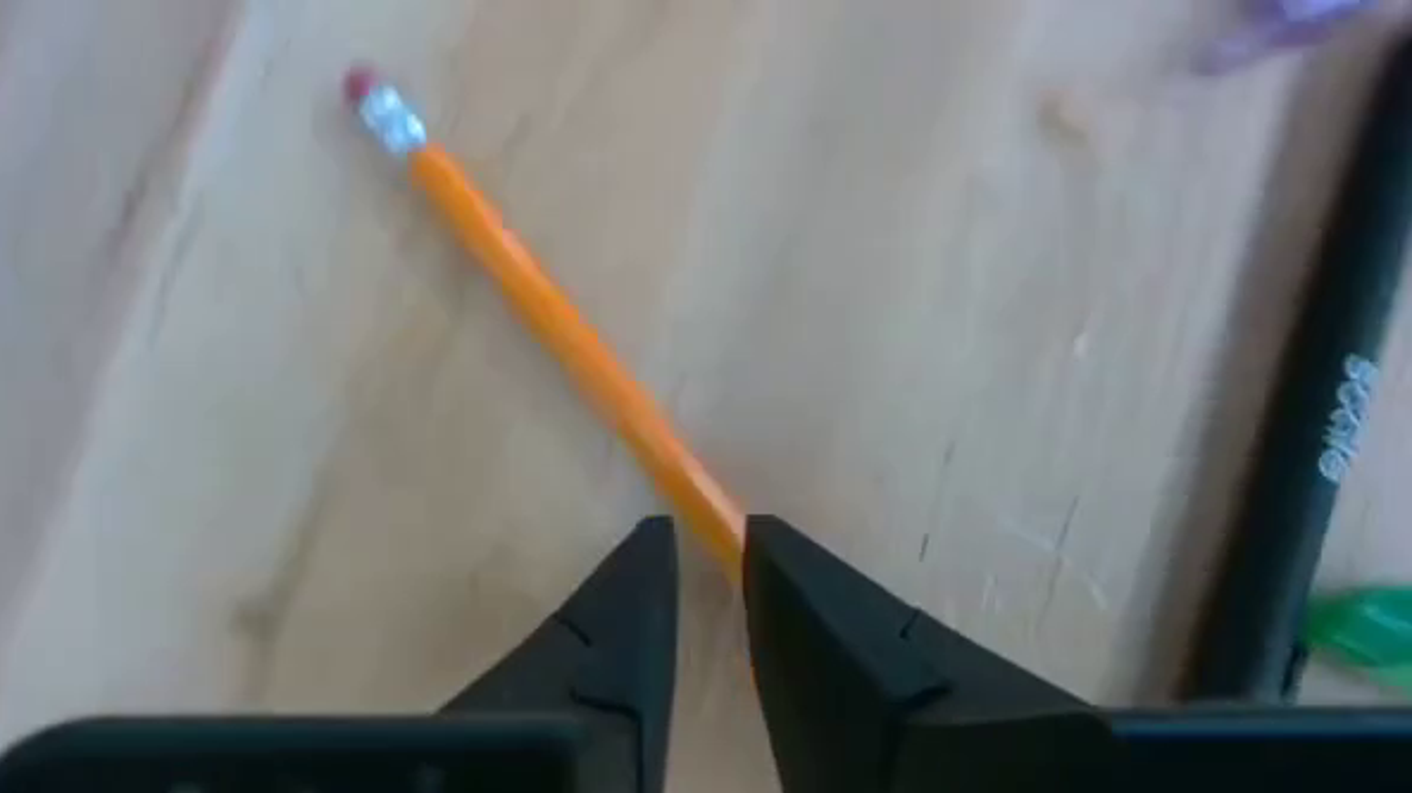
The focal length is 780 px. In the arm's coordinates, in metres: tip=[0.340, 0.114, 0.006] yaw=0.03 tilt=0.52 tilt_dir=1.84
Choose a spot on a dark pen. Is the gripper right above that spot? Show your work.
Dark pen: pixel (1317, 453)
Going straight down, the gripper lands at: (728, 558)
Offset right in the picture ≈ 0.084 m
Offset up in the picture ≈ 0.016 m
Picture right, in the arm's axes = (cos(yaw), sin(yaw)) = (cos(0.03), sin(0.03)) = (1.000, 0.030)
Picture up, in the arm's axes = (-sin(yaw), cos(yaw)) = (-0.030, 1.000)
Move = offset right × picture right + offset up × picture up = 0.084 × (1.000, 0.030) + 0.016 × (-0.030, 1.000) = (0.084, 0.019) m
Target = tip + move = (0.340, 0.114) + (0.084, 0.019) = (0.424, 0.133) m
Distance to move = √(0.084² + 0.019²) = 0.086 m
Lined up (within 0.02 m)? 0.086 ≥ 0.02, so no
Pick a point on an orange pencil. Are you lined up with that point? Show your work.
Orange pencil: pixel (536, 301)
Going straight down, the gripper lands at: (728, 558)
Offset right in the picture ≈ -0.030 m
Offset up in the picture ≈ 0.040 m
Picture right, in the arm's axes = (cos(yaw), sin(yaw)) = (cos(0.03), sin(0.03)) = (1.000, 0.030)
Picture up, in the arm's axes = (-sin(yaw), cos(yaw)) = (-0.030, 1.000)
Move = offset right × picture right + offset up × picture up = -0.030 × (1.000, 0.030) + 0.040 × (-0.030, 1.000) = (-0.031, 0.039) m
Target = tip + move = (0.340, 0.114) + (-0.031, 0.039) = (0.309, 0.153) m
Distance to move = √((-0.031)² + 0.039²) = 0.050 m
Lined up (within 0.02 m)? 0.050 ≥ 0.02, so no
